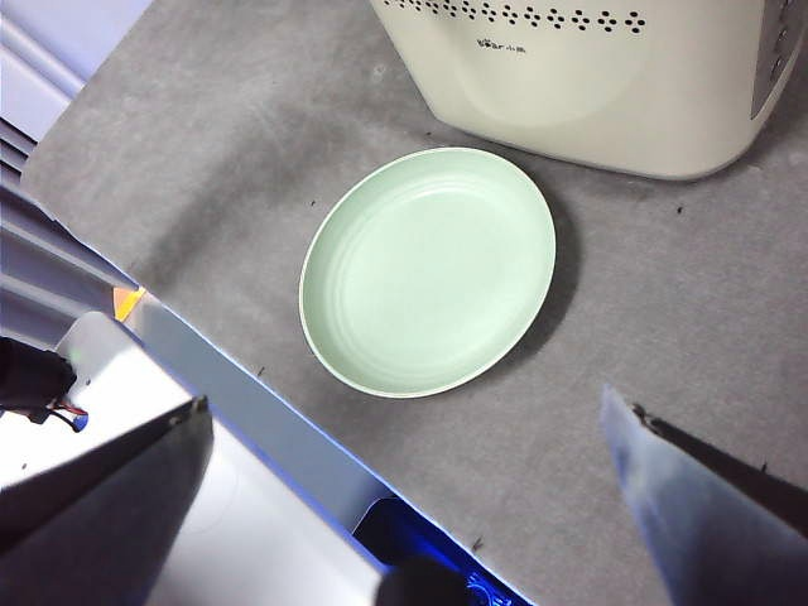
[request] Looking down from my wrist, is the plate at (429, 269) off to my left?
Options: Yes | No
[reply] No
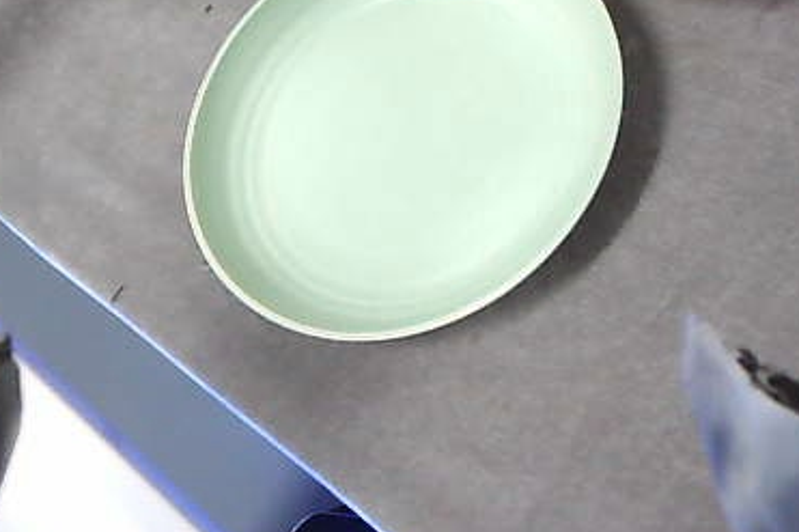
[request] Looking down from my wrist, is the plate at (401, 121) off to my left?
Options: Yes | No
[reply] No
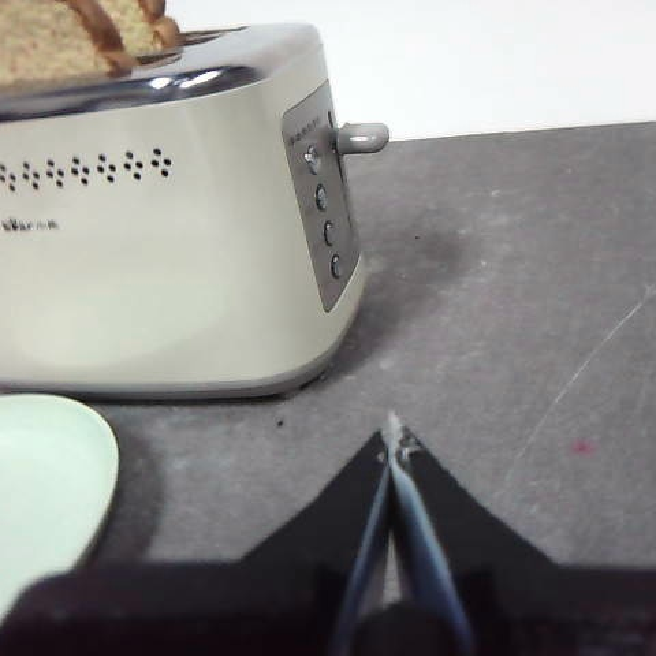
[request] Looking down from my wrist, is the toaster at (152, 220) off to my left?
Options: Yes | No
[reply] Yes
